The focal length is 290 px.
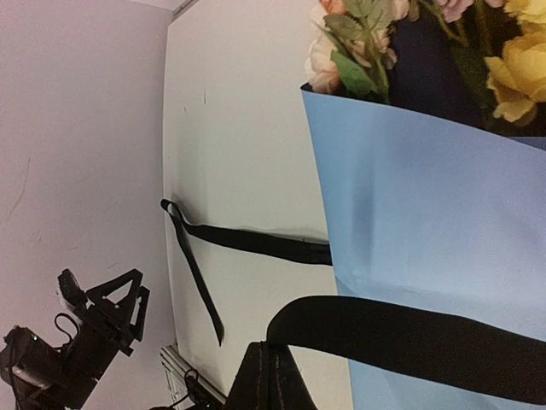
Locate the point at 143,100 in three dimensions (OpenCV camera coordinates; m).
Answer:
(-0.238, -0.203, 0.511)

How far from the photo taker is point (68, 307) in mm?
319

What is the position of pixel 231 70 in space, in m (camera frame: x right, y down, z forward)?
(-0.047, -0.180, 0.362)

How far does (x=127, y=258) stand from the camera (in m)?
0.519

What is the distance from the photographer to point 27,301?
384 mm

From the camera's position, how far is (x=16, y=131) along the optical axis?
0.358 m

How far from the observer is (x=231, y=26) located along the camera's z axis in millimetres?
356

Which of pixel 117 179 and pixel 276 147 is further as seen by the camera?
pixel 117 179

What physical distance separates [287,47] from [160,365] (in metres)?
0.683

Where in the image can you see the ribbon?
[409, 337]

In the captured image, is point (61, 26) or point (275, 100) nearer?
point (275, 100)

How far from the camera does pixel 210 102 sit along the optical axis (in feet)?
1.321

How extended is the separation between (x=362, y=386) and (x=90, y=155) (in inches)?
20.66

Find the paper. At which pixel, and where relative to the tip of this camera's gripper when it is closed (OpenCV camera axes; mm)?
(426,196), offset (94, -56, 65)

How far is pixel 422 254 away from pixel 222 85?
329 mm

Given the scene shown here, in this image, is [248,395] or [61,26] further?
[61,26]

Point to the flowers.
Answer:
[512,60]

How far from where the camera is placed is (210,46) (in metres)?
0.394

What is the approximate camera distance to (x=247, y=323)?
1.270 feet

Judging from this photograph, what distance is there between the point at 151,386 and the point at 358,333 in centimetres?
69.1
